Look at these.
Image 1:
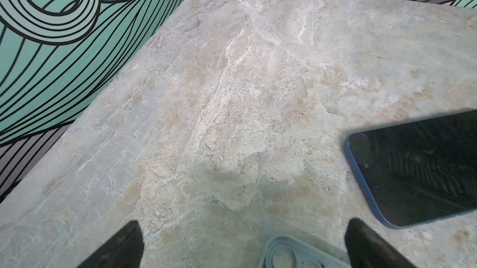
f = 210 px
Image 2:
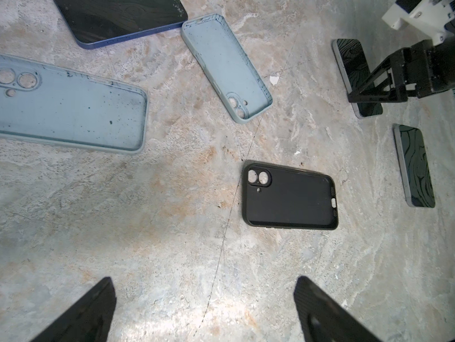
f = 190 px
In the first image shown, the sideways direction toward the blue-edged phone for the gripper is right.
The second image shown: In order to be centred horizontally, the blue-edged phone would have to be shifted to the right.
